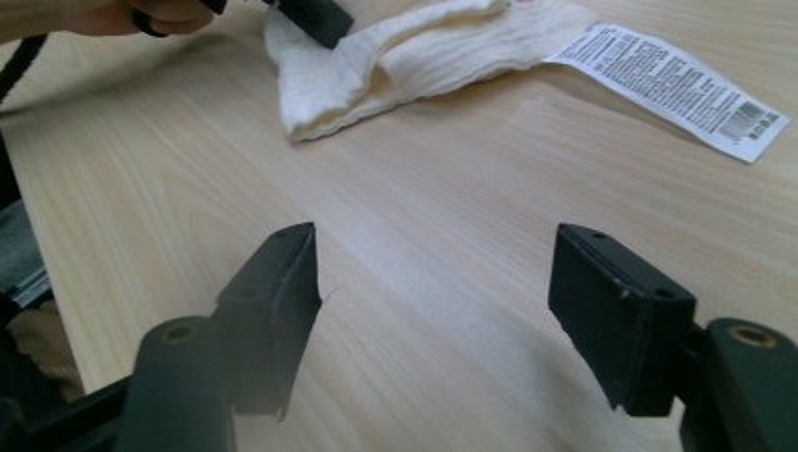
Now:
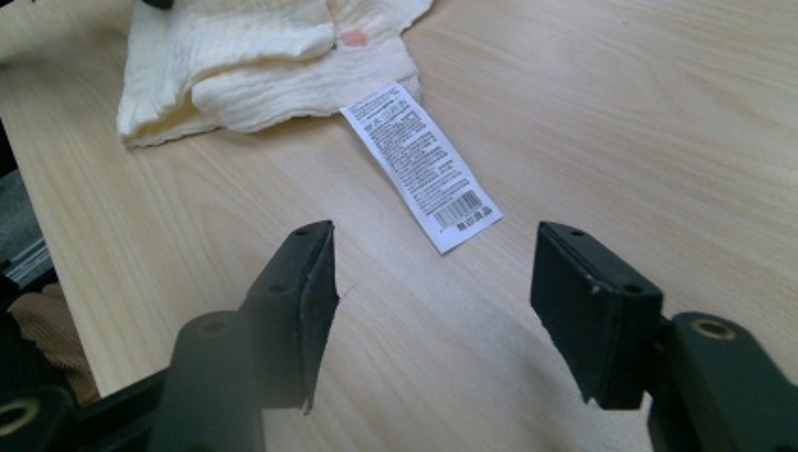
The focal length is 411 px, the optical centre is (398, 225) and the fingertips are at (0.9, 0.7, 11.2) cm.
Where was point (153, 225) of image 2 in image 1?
[143, 232]
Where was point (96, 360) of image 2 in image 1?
[85, 364]
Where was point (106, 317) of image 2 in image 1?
[95, 321]
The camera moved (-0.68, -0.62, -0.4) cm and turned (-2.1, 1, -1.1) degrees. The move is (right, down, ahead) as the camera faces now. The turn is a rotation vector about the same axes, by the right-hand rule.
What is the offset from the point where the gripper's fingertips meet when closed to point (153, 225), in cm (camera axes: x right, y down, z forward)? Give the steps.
Same point in image 1: (143, 232)
Lens distortion: small
Without the rotation = (143, 232) rotated by (2.1, -1, 1.1) degrees = (133, 212)
Disparity in x = 133 - 153 = -20 px
Pixels from centre = 133 - 398 = -265 px
Depth = (focal length · move right - pixels from centre · move ahead) / disparity = (411 · (-0.68) - (-265) · (-0.4)) / (-20) = (-279.48 - 106) / (-20) = -385.48 / (-20) = 19.3 cm
Right of the camera ≈ -11.7 cm
Down from the camera ≈ 0.0 cm
Offset = (right, down, depth) - fingertips = (-11.7, 0.0, 19.3) - (0.9, 0.7, 11.2) = (-12.6, -0.7, 8.1) cm
Is that point where the fingertips would close? no
